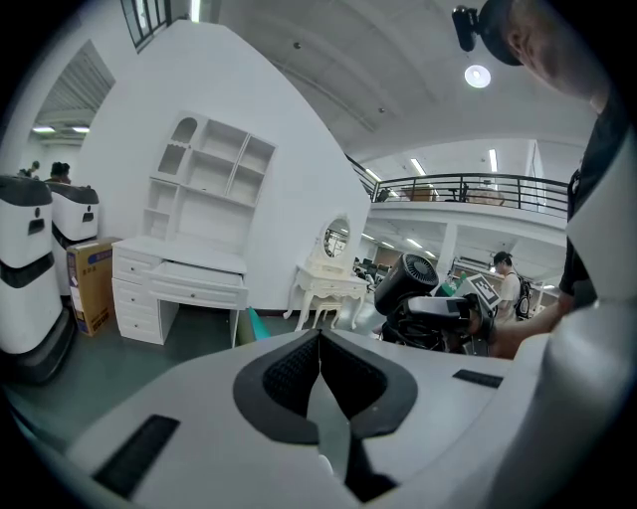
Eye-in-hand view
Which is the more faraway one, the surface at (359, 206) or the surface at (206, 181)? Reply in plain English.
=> The surface at (359, 206) is more distant.
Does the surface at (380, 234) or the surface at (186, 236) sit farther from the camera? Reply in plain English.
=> The surface at (380, 234) is the farther one.
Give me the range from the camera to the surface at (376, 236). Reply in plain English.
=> Somewhere near 20.2 feet.
